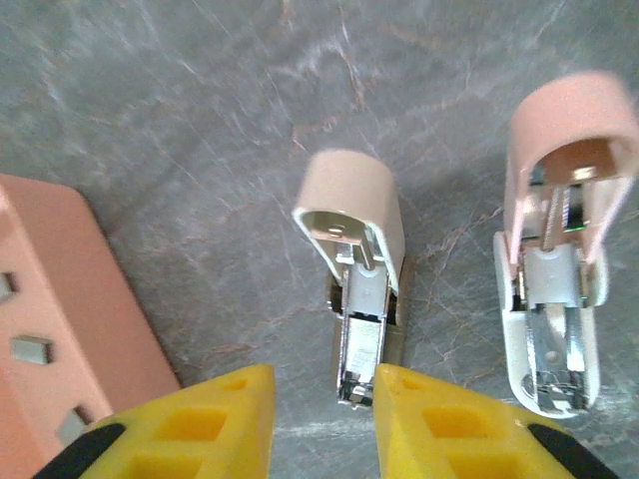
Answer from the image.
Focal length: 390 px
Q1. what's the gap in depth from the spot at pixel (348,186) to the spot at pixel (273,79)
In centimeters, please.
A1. Roughly 7.7 cm

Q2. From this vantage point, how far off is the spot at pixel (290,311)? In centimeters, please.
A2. Roughly 17.0 cm

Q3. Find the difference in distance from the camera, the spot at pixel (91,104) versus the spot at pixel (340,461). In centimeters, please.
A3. Roughly 2.8 cm

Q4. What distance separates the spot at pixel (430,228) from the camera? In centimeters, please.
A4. Roughly 14.8 cm

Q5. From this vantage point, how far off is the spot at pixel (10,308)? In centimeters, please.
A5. Roughly 22.7 cm

